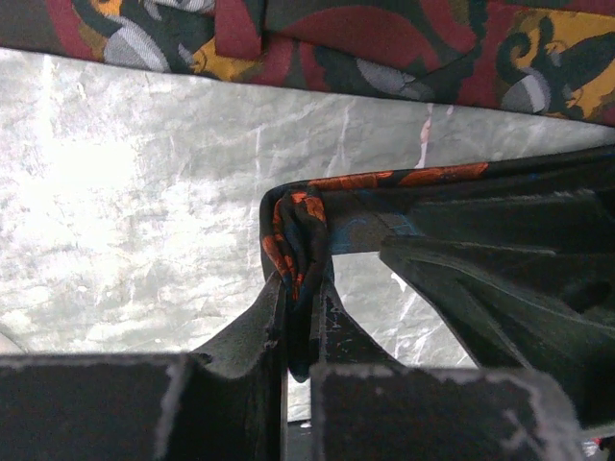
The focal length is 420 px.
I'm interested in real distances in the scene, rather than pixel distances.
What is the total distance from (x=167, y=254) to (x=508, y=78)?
0.15 meters

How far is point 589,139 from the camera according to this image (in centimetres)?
17.2

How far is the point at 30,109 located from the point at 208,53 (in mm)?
66

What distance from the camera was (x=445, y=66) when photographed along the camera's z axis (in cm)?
14.4

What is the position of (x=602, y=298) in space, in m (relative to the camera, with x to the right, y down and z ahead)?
(0.059, 0.014, 0.080)

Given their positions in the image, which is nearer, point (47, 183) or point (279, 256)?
point (279, 256)

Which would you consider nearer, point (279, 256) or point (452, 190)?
point (279, 256)

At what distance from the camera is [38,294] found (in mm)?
187

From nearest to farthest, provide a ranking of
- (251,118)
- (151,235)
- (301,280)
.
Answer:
(301,280) → (251,118) → (151,235)

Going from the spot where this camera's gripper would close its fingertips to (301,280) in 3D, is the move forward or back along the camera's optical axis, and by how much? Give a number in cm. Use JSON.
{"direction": "back", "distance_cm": 2.0}

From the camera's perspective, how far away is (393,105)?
0.513 feet

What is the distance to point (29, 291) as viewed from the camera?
18.6 centimetres

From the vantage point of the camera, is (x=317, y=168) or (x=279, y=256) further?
(x=317, y=168)

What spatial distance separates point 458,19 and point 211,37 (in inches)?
3.14

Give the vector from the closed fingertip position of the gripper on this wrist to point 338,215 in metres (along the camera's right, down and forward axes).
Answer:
(0.013, -0.024, 0.019)

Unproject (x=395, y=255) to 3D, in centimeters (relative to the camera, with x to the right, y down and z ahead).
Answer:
(3.0, 0.9, 14.2)

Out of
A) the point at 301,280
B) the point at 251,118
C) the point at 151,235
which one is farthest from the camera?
the point at 151,235

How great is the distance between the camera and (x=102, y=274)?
0.606ft

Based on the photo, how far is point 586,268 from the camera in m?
0.09

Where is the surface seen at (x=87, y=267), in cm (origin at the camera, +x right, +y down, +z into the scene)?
(-9.5, 1.6, 18.2)

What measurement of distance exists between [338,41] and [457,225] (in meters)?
0.07

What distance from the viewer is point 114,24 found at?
127mm

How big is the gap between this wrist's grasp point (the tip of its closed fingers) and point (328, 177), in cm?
4.6

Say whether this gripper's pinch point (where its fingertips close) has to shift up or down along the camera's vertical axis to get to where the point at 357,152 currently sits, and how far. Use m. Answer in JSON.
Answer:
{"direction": "up", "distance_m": 0.050}

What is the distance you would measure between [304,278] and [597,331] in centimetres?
8.0

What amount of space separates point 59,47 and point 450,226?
0.14 metres

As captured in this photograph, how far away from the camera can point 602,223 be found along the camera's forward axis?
4.24 inches
